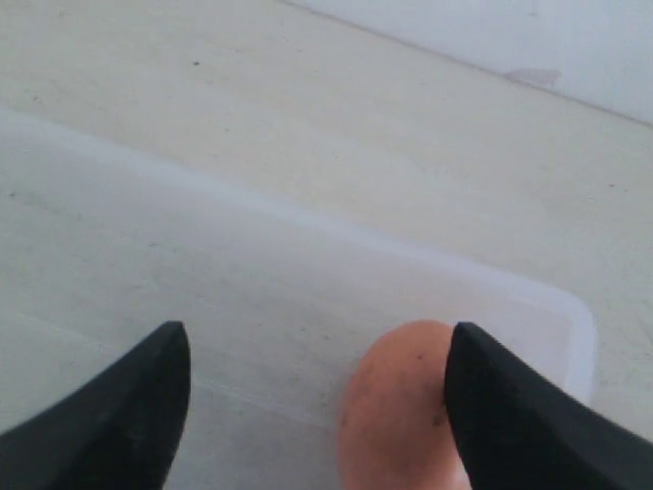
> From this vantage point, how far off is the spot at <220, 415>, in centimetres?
16.4 centimetres
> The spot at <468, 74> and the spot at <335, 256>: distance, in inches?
4.3 inches
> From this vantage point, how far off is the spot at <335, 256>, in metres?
0.191 metres
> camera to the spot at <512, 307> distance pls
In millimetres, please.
187 millimetres
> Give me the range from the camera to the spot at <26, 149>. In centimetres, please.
20.1 centimetres
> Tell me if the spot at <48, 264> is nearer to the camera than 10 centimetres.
nope
